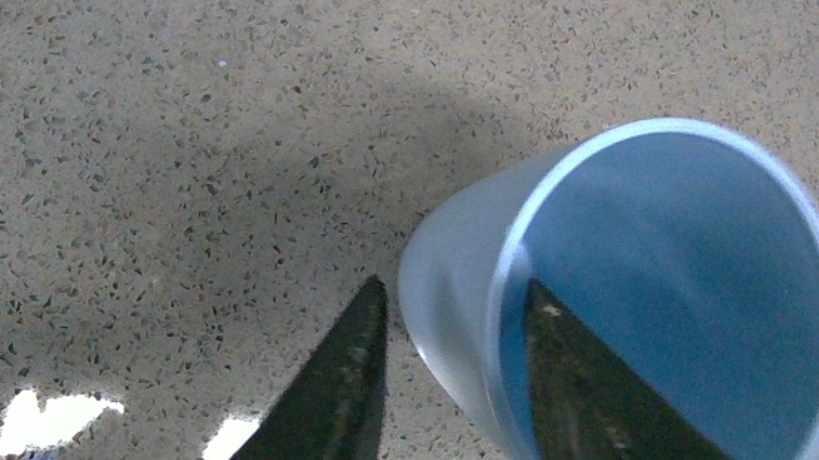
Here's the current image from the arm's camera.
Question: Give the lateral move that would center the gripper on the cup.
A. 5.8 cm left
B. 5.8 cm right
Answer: B.

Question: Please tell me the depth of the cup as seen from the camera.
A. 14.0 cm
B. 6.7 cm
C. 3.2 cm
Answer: A.

